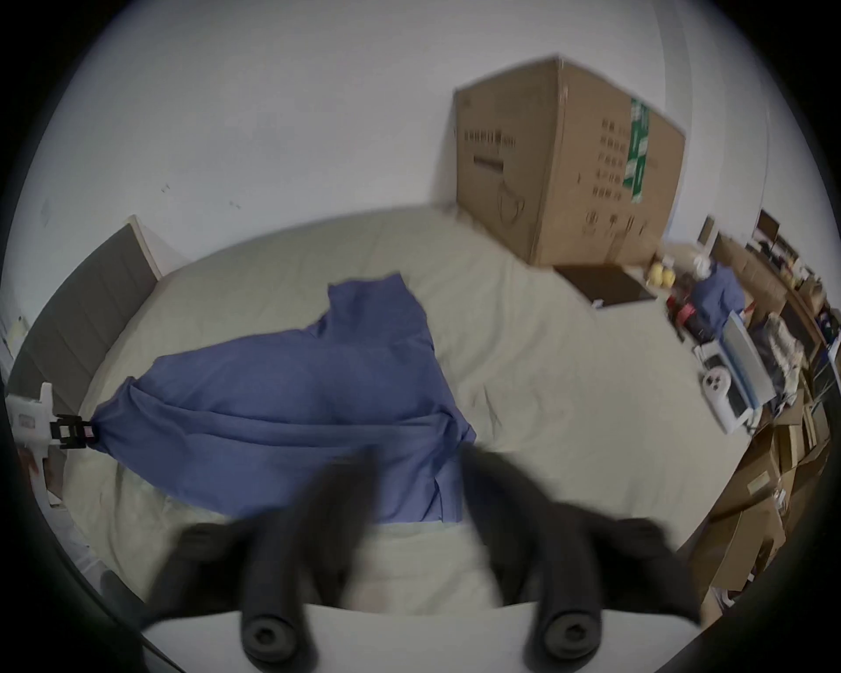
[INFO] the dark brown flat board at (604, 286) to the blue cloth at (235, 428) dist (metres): 0.77
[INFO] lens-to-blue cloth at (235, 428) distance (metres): 0.27
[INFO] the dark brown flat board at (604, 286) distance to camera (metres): 0.49
